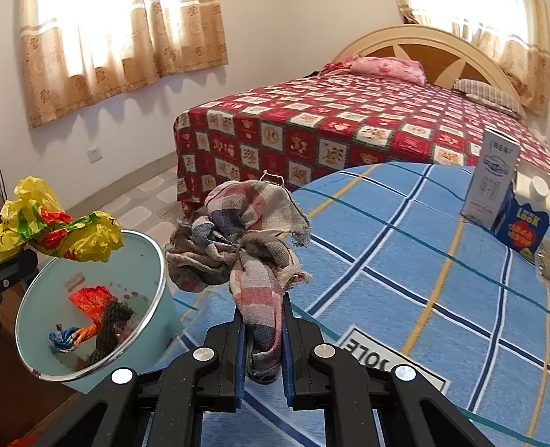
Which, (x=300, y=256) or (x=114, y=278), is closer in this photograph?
(x=300, y=256)

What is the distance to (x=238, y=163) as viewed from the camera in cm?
92.9

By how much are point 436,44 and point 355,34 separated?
795 millimetres

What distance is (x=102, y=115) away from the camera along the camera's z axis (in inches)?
52.43

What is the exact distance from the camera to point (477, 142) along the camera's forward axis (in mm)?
562

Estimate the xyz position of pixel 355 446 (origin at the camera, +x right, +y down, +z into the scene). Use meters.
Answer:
(0.018, 0.046, 0.039)

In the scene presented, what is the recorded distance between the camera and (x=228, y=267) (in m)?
0.123

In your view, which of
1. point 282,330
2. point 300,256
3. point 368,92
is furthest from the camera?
point 368,92

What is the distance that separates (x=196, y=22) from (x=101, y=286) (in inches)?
79.07

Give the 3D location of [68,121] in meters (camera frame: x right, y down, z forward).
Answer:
(-1.220, -0.636, 1.149)

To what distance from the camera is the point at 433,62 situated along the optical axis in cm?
170.7

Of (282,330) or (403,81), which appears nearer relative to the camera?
(282,330)

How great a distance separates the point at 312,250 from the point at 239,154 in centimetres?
71.3

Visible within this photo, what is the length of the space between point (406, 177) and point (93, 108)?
1.719m

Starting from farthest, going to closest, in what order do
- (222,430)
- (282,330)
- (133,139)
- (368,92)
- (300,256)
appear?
(133,139) > (368,92) > (300,256) > (222,430) > (282,330)

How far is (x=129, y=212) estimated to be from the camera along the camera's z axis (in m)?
1.461

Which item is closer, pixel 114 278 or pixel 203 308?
pixel 203 308

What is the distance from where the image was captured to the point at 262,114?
766mm

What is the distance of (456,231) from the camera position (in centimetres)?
27.6

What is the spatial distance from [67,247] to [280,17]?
302.7 cm

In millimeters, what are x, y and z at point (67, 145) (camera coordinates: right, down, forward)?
(-1248, -502, 1202)

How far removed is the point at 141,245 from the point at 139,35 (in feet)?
5.415

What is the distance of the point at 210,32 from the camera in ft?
5.395
